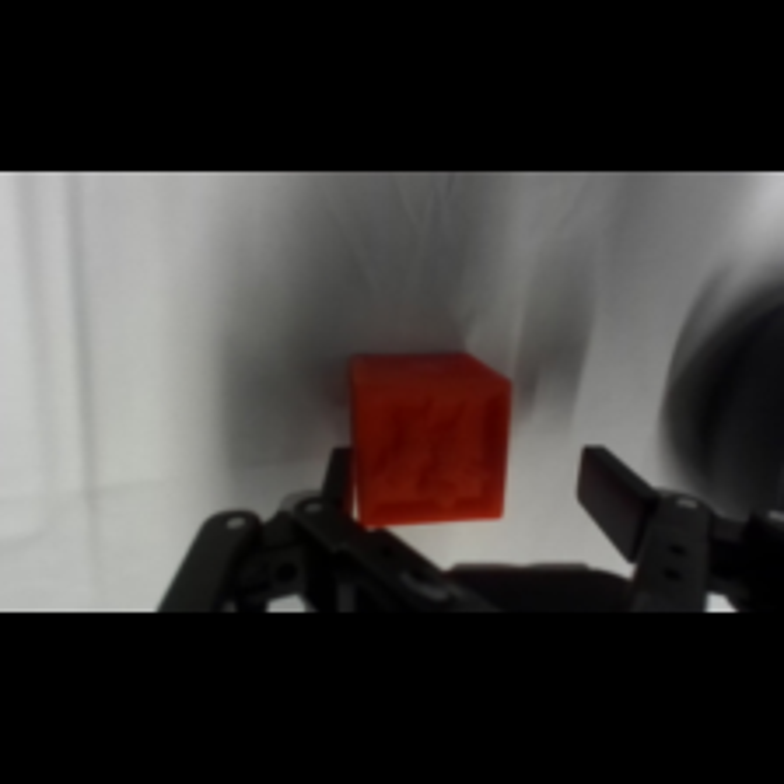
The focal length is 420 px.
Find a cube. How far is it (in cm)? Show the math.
Pixel: (432, 435)
Edge pixels: (356, 443), (507, 437)
Size in the image = sqrt((507 - 356)**2 + (443 - 437)**2) = 151 px
True size ~ 5.2 cm
Distance = focal length * true size / size in the image = 420 * 5.2 / 151 = 14.5 cm
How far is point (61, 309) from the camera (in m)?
0.165
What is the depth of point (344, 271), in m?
0.174
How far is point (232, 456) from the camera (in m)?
0.189
